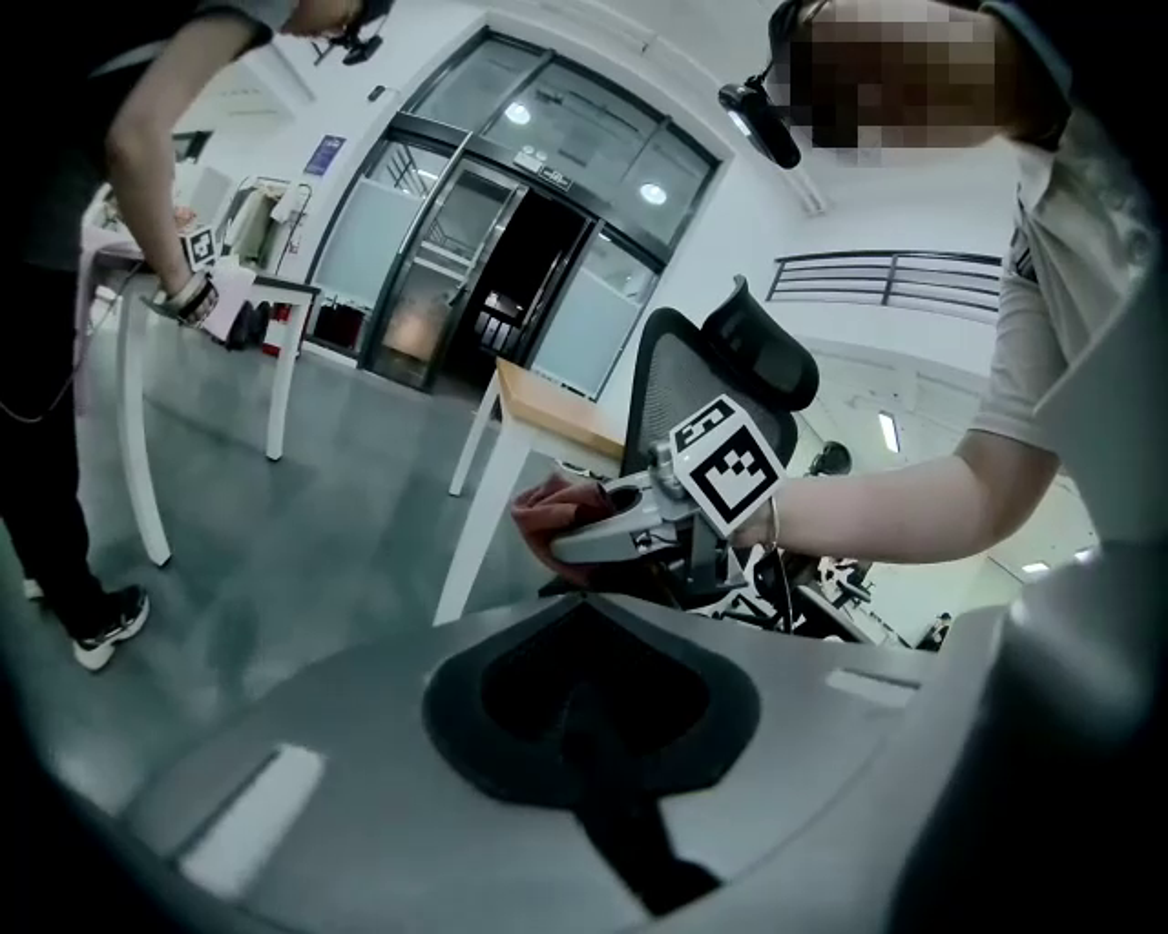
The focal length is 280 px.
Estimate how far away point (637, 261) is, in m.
2.811
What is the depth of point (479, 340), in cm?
272.6
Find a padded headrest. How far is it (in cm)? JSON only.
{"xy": [743, 336], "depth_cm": 44.2}
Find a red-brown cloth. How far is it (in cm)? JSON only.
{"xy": [557, 508], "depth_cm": 21.7}
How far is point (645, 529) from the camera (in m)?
0.199
